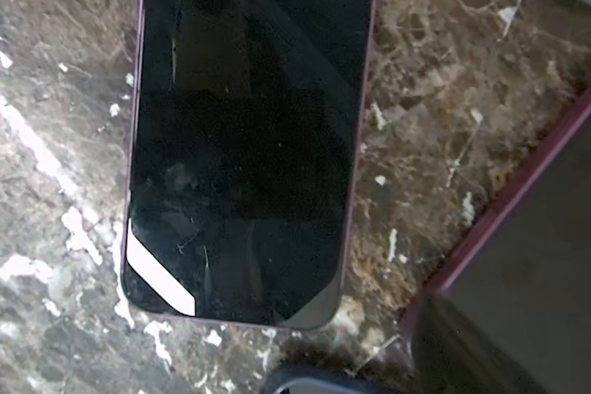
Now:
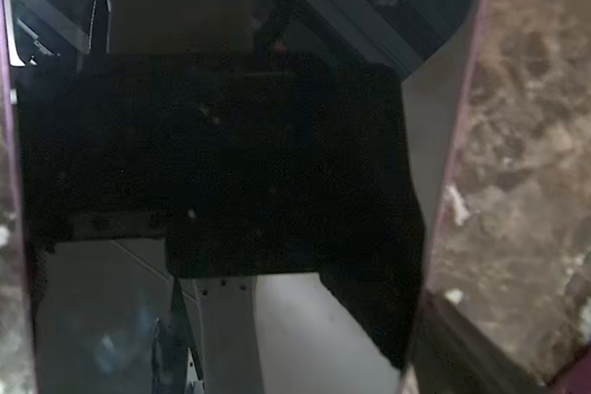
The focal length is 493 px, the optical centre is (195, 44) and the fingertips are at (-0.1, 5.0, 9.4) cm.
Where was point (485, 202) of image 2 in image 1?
[394, 115]
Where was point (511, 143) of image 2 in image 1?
[407, 78]
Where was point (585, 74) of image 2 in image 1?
[445, 40]
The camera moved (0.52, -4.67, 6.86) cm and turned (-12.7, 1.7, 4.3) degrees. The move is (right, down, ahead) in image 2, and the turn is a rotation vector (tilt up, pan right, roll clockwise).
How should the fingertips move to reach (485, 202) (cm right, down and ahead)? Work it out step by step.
Match in image 1: (394, 115)
Lens distortion: small
Without the rotation = (394, 115) rotated by (12.7, -1.7, -4.3) degrees = (377, -9)
Shift in y = -9 - 202 = -211 px
Pixels from centre = -9 - 44 = -53 px
Depth = (focal length · move down - pixels from centre · move ahead) / shift = (493 · (-4.67) - (-53) · 6.86) / (-211) = (-2302.31 - (-363.58)) / (-211) = -1938.73 / (-211) = 9.2 cm
Right of the camera = (x - centre x) · depth / focal length = (485 - 195) · 9.2 / 493 = 5.4 cm
Down from the camera = (y - centre y) · depth / focal length = (202 - 44) · 9.2 / 493 = 2.9 cm
Offset = (right, down, depth) - fingertips = (5.4, 2.9, 9.2) - (-0.1, 5.0, 9.4) = (5.5, -2.1, -0.2) cm
Between the fingers? no
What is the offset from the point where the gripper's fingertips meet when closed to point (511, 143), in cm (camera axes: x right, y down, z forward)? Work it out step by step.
Match in image 1: (407, 78)
Lens distortion: small
Without the rotation = (407, 78) rotated by (12.7, -1.7, -4.3) degrees = (390, -47)
Shift in y = -47 - 143 = -190 px
Pixels from centre = -47 - 44 = -91 px
Depth = (focal length · move down - pixels from centre · move ahead) / shift = (493 · (-4.67) - (-91) · 6.86) / (-190) = (-2302.31 - (-624.26)) / (-190) = -1678.05 / (-190) = 8.8 cm
Right of the camera ≈ 5.7 cm
Down from the camera ≈ 1.6 cm
Offset = (right, down, depth) - fingertips = (5.7, 1.6, 8.8) - (-0.1, 5.0, 9.4) = (5.8, -3.4, -0.6) cm
Between the fingers? no
